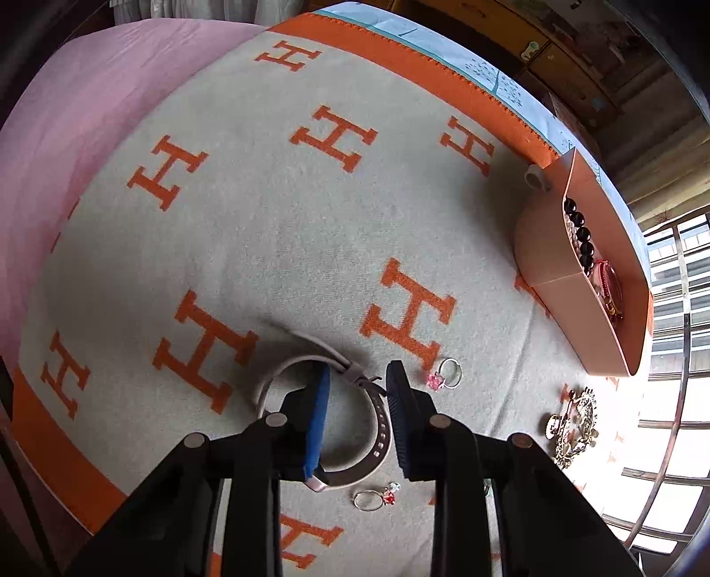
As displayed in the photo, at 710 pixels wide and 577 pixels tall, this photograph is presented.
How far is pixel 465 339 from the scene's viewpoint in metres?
0.145

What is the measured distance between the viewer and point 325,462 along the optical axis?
120 mm

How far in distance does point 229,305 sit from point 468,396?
0.452ft

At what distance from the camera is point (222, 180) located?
130 millimetres

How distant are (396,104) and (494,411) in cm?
22.6

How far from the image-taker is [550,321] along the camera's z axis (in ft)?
0.537

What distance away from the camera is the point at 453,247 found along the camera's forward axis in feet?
0.502

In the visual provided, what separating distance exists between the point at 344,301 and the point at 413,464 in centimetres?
8.4

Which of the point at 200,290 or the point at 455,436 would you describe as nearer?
the point at 455,436

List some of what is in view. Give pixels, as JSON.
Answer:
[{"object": "watch band", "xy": [381, 426]}]

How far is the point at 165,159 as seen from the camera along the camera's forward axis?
124 mm

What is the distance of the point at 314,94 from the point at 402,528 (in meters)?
0.292

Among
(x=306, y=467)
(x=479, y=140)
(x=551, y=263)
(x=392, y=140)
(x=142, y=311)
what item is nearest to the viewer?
(x=306, y=467)

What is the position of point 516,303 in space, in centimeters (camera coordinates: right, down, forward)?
(10.8, 0.2, 15.8)

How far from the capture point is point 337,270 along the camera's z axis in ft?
0.446

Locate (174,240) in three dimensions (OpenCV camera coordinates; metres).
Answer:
(-0.095, -0.032, 0.120)

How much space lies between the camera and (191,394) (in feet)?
0.365

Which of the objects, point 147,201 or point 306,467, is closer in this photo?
point 306,467
